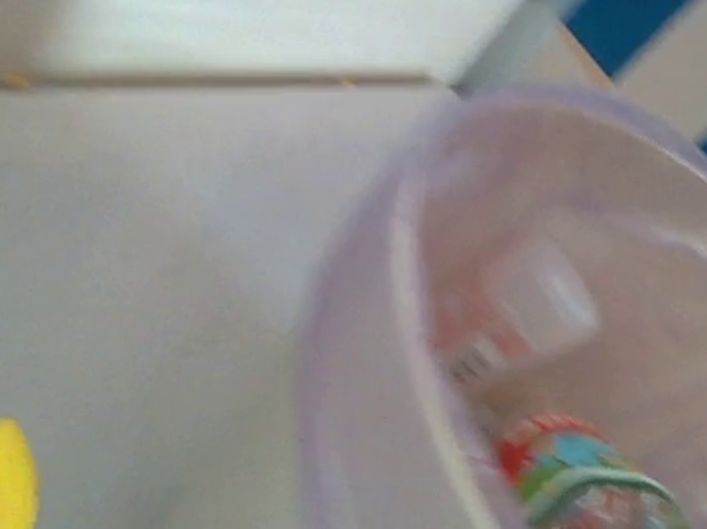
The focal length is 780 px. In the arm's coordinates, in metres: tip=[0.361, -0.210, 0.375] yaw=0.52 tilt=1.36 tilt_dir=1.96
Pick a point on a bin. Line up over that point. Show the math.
Bin: at (367, 349)
Where the gripper would land: below the picture
Gap right in the picture ≈ 0.032 m
Gap up in the picture ≈ 0.081 m
Picture right, in the arm's axes = (cos(yaw), sin(yaw)) = (cos(0.52), sin(0.52)) = (0.868, 0.497)
Picture up, in the arm's axes = (-sin(yaw), cos(yaw)) = (-0.497, 0.868)
Move = gap right × picture right + gap up × picture up = 0.032 × (0.868, 0.497) + 0.081 × (-0.497, 0.868) = (-0.012, 0.086) m
New position = tip + move = (0.361, -0.210) + (-0.012, 0.086) = (0.349, -0.124) m
Length of the move = √((-0.012)² + 0.086²) = 0.087 m
Lined up already (within 0.02 m)? 0.087 ≥ 0.02, so no
